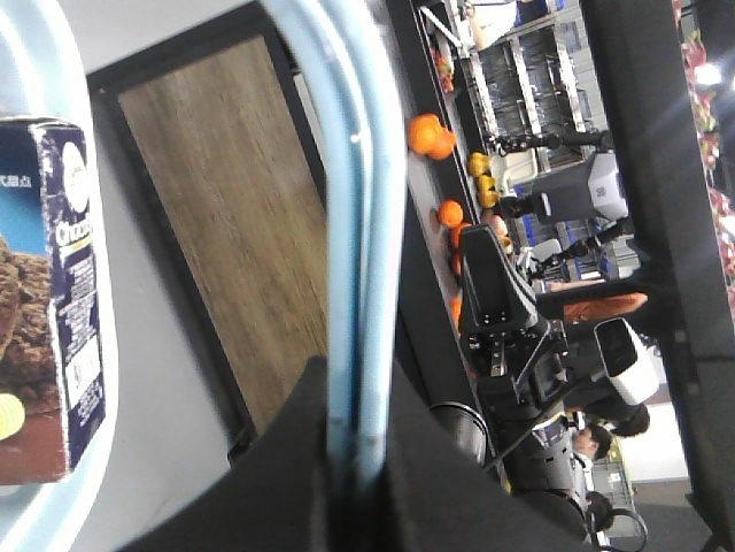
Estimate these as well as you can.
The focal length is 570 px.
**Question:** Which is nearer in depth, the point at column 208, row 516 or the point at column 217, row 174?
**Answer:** Pretty sure it's the point at column 208, row 516.

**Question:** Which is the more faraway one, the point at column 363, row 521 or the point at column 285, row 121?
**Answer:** I'd go with the point at column 285, row 121.

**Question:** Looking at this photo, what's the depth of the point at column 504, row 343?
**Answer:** The camera is 39.4 cm from the point at column 504, row 343.

